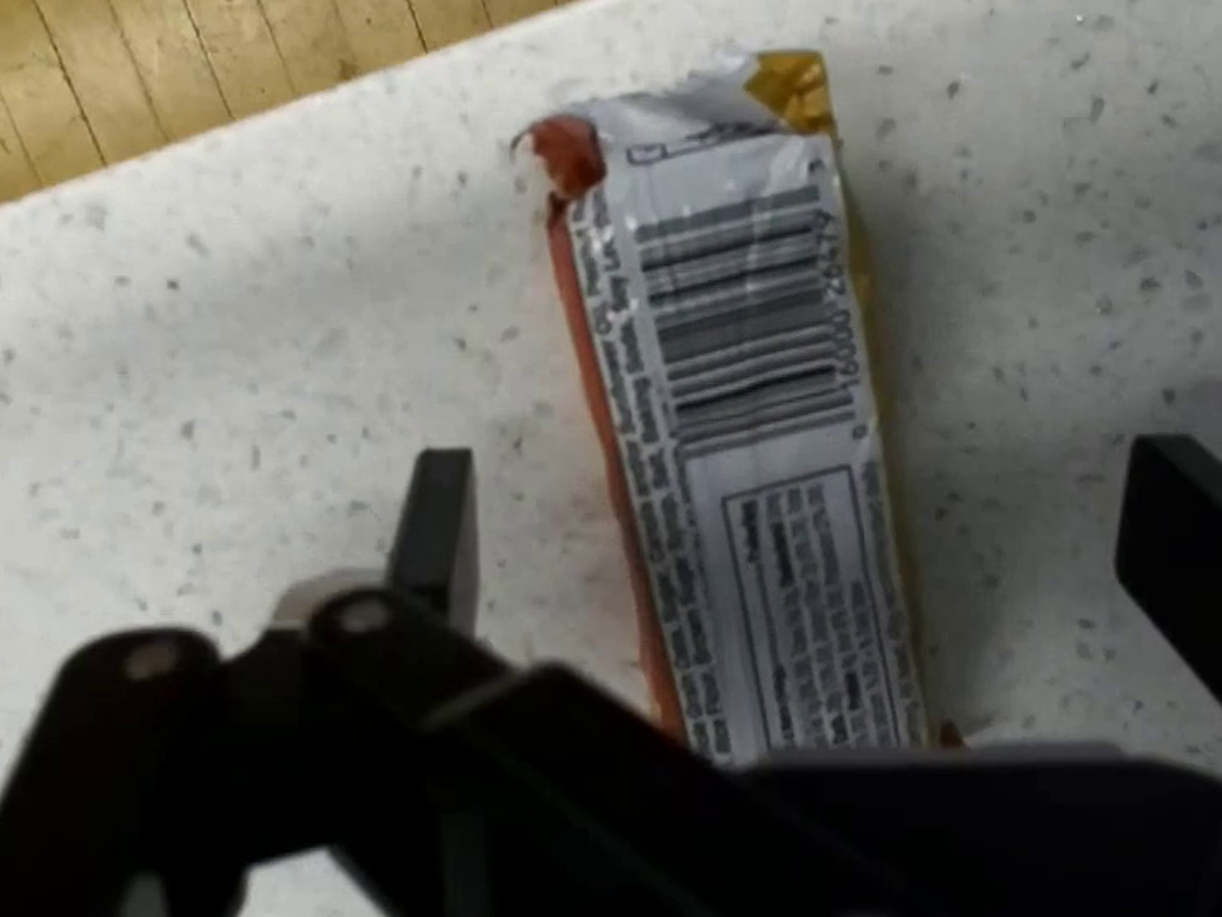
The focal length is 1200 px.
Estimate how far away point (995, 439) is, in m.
0.185
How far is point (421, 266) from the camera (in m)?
0.177
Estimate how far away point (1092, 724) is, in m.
0.198
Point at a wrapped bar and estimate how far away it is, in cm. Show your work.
Position in the image: (746, 436)
Edge pixels: (602, 449), (877, 393)
Span in the image = √((877 - 602)² + (449 - 393)²) = 281 px
Actual span ≈ 3.7 cm
Distance = focal length × actual span / span in the image = 1200 × 3.7 / 281 = 15.8 cm
